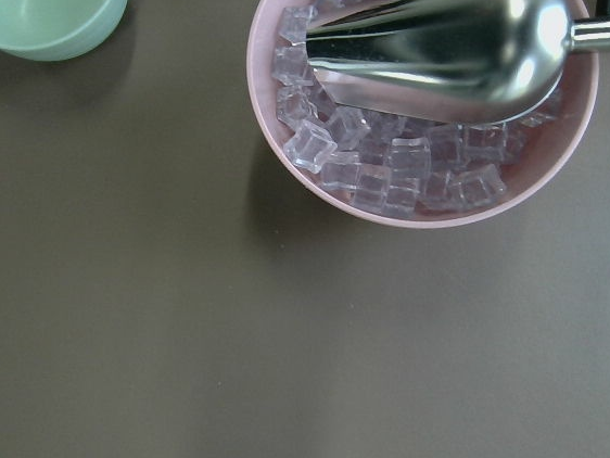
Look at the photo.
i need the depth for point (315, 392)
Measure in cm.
Roughly 35.5 centimeters.
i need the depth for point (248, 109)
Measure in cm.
Roughly 39.2 centimeters.
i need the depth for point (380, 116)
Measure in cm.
Roughly 32.0 centimeters.
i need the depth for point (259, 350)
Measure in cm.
Roughly 36.1 centimeters.
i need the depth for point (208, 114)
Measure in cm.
Roughly 39.3 centimeters.
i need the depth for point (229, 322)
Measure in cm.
Roughly 36.5 centimeters.
